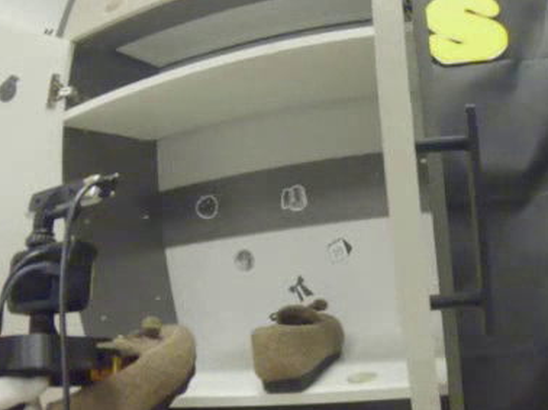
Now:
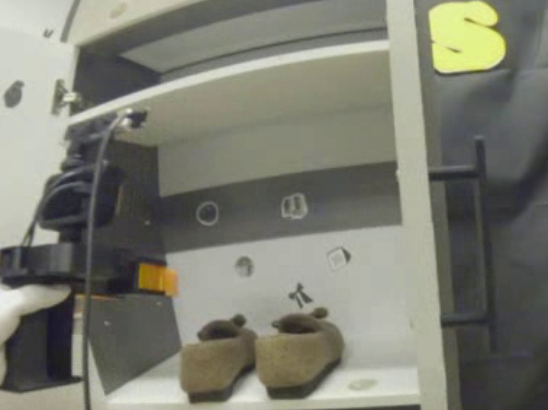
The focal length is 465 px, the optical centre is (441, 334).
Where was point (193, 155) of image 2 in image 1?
[191, 149]
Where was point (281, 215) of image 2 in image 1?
[281, 207]
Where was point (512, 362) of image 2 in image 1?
[519, 357]
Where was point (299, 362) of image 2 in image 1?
[295, 355]
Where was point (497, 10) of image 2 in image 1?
[499, 2]
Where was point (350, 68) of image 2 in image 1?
[345, 57]
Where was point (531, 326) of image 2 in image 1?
[538, 320]
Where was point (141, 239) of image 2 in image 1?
[139, 234]
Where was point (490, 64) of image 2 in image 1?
[493, 55]
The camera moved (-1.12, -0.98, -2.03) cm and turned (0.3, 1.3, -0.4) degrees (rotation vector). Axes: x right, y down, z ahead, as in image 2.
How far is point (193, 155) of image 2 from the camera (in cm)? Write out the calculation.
Match in image 1: (191, 149)
Lens distortion: too large to triangulate
Depth: about 69.8 cm
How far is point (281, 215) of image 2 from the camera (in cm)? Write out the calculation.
Match in image 1: (281, 207)
Lens distortion: too large to triangulate
Depth: about 75.0 cm
